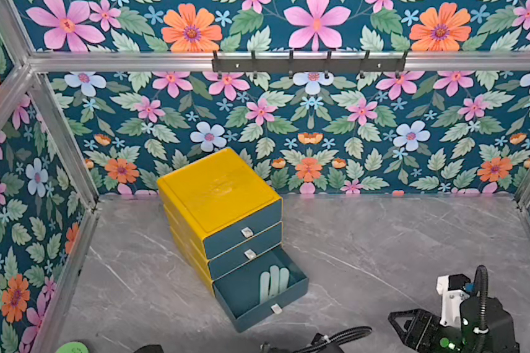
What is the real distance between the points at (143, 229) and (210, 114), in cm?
34.0
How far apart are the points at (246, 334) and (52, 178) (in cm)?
60.2
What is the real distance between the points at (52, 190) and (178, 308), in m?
0.427
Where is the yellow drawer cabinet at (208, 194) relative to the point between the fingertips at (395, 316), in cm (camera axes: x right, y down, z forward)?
-35.9, -23.3, 11.4
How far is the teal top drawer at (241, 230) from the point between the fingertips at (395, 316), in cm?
33.7
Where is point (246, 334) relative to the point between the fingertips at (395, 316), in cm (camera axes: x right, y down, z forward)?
-28.3, 6.4, 14.9
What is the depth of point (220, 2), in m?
0.861
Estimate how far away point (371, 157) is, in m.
1.167
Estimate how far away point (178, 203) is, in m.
0.912
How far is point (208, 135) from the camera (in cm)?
111.6
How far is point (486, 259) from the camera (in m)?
1.093
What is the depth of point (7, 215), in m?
0.923
